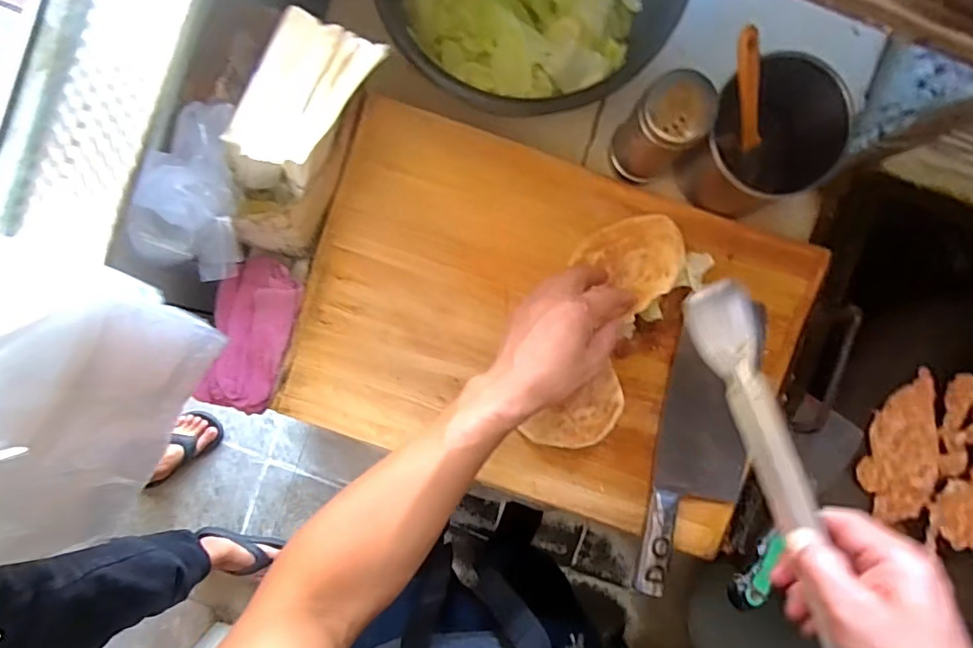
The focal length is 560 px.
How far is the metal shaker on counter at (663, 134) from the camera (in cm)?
52.8
